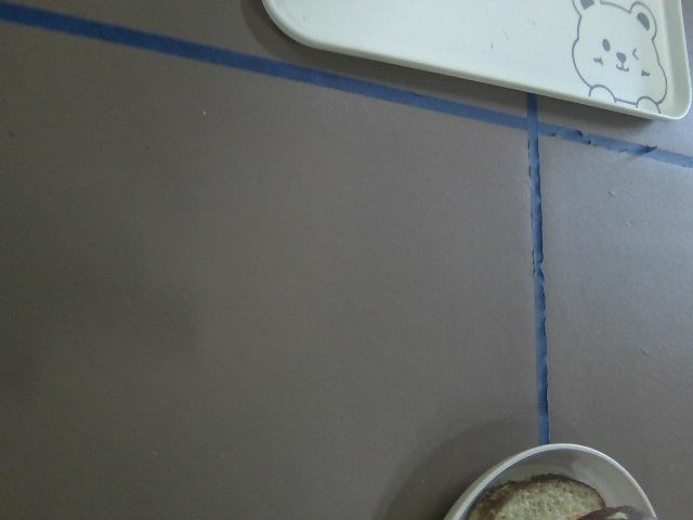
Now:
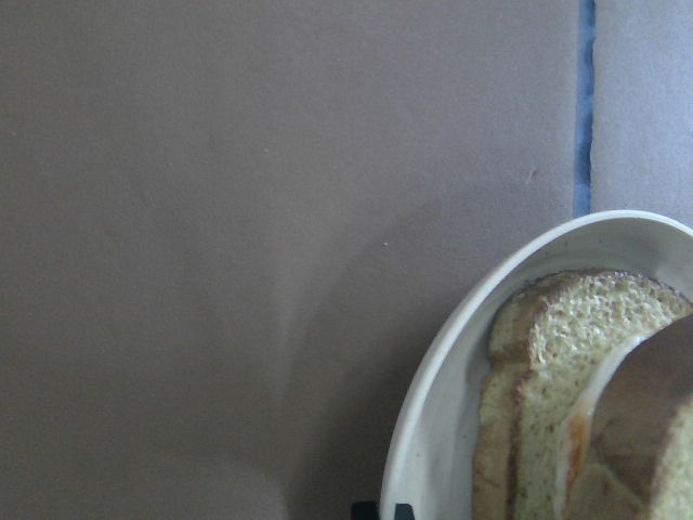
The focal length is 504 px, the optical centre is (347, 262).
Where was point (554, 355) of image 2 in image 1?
out of view
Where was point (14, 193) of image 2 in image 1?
[227, 493]
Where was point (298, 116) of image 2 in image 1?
[372, 413]
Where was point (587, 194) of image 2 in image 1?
[546, 421]
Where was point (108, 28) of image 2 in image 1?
[272, 387]
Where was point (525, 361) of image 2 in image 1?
out of view
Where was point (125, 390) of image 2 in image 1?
out of view
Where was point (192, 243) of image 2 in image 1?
[317, 504]
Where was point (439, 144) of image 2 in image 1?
[453, 412]
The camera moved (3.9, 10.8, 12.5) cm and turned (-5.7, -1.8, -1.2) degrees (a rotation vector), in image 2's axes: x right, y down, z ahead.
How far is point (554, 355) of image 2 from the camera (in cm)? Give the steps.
Same point in image 1: out of view, so can't triangulate
Depth by eye ≈ 16.3 cm
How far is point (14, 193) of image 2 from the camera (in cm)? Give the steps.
Same point in image 1: (227, 493)
Lens distortion: small
Without the rotation = (227, 493) rotated by (5.7, 1.8, 1.2) degrees = (244, 431)
Disparity in y = 431 - 193 = 238 px
Pixels from centre = 431 - 262 = 169 px
Depth = (focal length * move down - pixels from centre * move ahead) / disparity = (504 * 10.8 - 169 * 12.5) / 238 = (5443.2 - 2112.5) / 238 = 3330.7 / 238 = 14.0 cm
